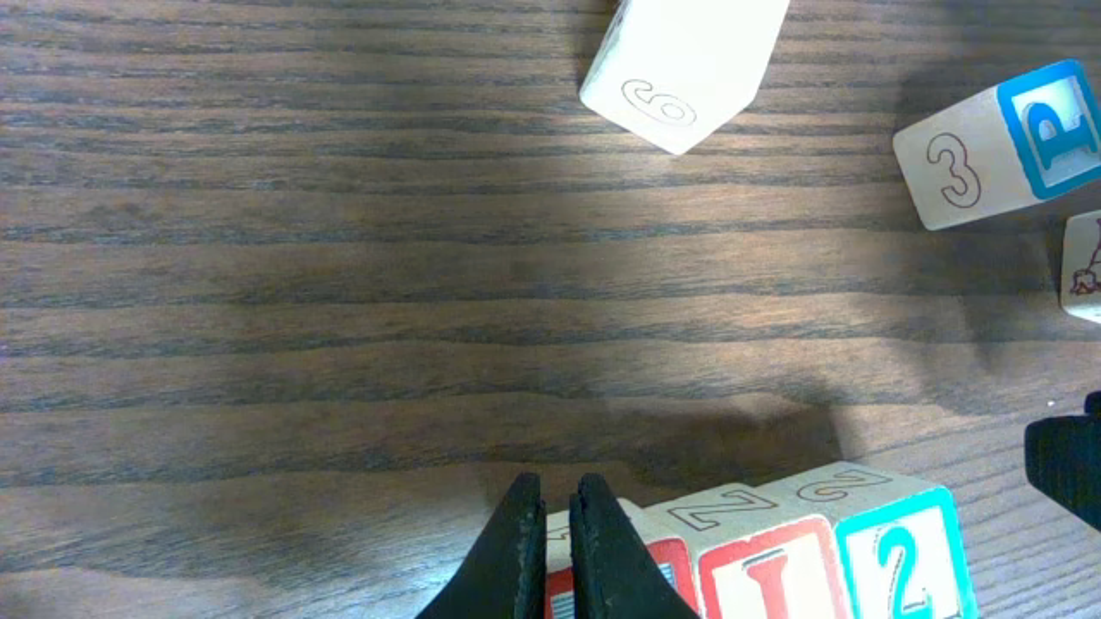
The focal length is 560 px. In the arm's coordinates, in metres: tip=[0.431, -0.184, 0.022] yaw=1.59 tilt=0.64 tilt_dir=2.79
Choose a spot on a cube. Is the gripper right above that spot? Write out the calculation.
Cube: pixel (888, 509)
Going straight down, the gripper lands at: (516, 480)
Gap right in the image ≈ 0.069 m
Gap up in the image ≈ -0.003 m
Image right, in the arm's axes = (cos(yaw), sin(yaw)) = (cos(1.59), sin(1.59)) = (-0.019, 1.000)
Image up, in the arm's axes = (-sin(yaw), cos(yaw)) = (-1.000, -0.019)
Move = gap right · image right + gap up · image up = 0.069 · (-0.019, 1.000) + (-0.003) · (-1.000, -0.019) = (0.002, 0.069) m
New position = tip + move = (0.431, -0.184) + (0.002, 0.069) = (0.433, -0.115) m
Distance to move = √(0.002² + 0.069²) = 0.069 m
Lined up (within 0.02 m)? 0.069 ≥ 0.02, so no
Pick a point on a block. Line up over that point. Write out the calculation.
Block: pixel (1000, 153)
Going straight down, the gripper lands at: (516, 480)
Gap right in the image ≈ 0.109 m
Gap up in the image ≈ 0.076 m
Image right, in the arm's axes = (cos(yaw), sin(yaw)) = (cos(1.59), sin(1.59)) = (-0.019, 1.000)
Image up, in the arm's axes = (-sin(yaw), cos(yaw)) = (-1.000, -0.019)
Move = gap right · image right + gap up · image up = 0.109 · (-0.019, 1.000) + 0.076 · (-1.000, -0.019) = (-0.078, 0.108) m
New position = tip + move = (0.431, -0.184) + (-0.078, 0.108) = (0.353, -0.076) m
Distance to move = √((-0.078)² + 0.108²) = 0.133 m
Lined up before moving (within 0.02 m)? 0.133 ≥ 0.02, so no
